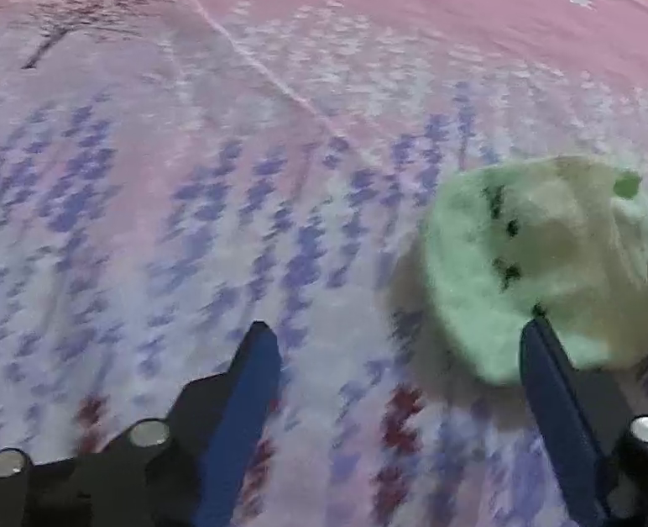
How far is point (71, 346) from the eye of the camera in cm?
14.2

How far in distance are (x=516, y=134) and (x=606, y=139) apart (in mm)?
46

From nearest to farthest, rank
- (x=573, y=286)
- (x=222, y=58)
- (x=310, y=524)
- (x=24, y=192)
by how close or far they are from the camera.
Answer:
1. (x=310, y=524)
2. (x=573, y=286)
3. (x=24, y=192)
4. (x=222, y=58)

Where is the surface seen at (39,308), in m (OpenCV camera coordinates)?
(-0.093, 0.017, 0.149)

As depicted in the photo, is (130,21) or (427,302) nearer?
(427,302)

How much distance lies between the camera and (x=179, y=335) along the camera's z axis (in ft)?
0.482

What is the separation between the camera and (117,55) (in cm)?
22.3

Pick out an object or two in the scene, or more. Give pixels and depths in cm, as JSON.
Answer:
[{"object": "pale green cloth", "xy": [523, 266], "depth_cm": 15.1}]

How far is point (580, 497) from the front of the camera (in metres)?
0.072

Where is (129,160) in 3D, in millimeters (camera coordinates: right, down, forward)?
(-75, -37, 184)

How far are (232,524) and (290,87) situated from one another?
167 mm

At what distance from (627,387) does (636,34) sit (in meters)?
0.247

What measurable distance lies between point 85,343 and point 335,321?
77 mm

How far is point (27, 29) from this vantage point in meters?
0.239

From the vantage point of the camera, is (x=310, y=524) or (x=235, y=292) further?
(x=235, y=292)

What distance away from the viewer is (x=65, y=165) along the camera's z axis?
18.3 centimetres

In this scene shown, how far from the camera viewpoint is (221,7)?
24.7 centimetres

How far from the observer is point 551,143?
0.646ft
